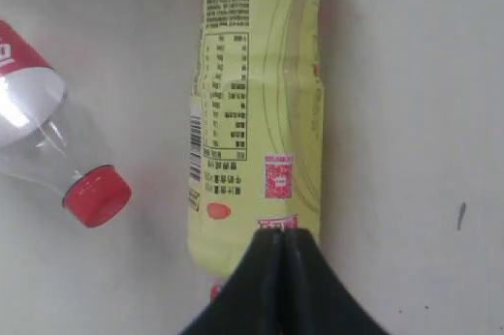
### For a loop over y counting down from height-1 in top-left-origin pixel coordinates, which is reached first, the red cap at 102,193 or the yellow bottle at 257,93?
The red cap

### If a reach ended at the yellow bottle at 257,93 instead of the red cap at 102,193, which way must the arm go to fix it, left or right?
Left

### Is the left half of the image free of the red cap at 102,193?
No

